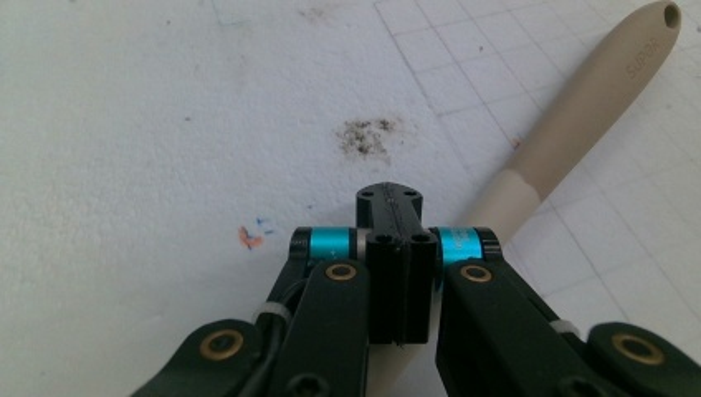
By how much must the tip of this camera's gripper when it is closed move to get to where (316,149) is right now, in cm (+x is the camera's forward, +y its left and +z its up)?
(1.5, 2.2, 2.5)

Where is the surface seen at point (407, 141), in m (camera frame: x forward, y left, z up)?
(0.131, -0.021, 0.021)

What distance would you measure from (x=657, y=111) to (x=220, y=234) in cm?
16.9

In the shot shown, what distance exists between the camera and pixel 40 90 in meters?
0.139

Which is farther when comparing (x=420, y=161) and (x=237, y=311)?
(x=420, y=161)

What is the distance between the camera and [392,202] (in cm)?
8.6

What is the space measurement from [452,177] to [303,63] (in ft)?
0.253

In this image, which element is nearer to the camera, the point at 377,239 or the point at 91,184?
the point at 377,239

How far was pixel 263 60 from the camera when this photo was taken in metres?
0.149

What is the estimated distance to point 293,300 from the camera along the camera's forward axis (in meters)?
0.066

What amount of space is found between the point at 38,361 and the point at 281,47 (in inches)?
5.26

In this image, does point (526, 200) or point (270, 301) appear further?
point (526, 200)

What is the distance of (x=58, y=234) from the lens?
0.367 ft

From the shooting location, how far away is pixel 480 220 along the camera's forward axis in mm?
104

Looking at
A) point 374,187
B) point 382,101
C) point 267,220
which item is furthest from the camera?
point 382,101

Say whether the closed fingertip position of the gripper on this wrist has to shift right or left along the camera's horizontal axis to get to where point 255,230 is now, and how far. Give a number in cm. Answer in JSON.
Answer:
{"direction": "left", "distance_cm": 4.0}

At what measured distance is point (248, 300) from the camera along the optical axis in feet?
0.340

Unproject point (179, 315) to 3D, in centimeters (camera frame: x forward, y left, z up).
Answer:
(10.1, 4.9, -3.3)

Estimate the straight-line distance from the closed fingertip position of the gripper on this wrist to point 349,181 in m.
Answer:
0.019

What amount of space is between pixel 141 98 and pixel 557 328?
0.153 metres

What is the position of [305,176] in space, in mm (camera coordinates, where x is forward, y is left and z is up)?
(123, 16, 8)

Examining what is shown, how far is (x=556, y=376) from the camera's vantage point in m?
0.044

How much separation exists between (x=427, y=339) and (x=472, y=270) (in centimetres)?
1.8

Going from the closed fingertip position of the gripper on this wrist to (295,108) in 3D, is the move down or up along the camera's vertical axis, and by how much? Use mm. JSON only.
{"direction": "up", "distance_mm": 42}

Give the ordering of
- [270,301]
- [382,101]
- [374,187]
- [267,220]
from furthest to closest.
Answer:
[382,101], [267,220], [374,187], [270,301]

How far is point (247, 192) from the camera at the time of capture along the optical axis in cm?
12.0

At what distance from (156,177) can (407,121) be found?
91 millimetres
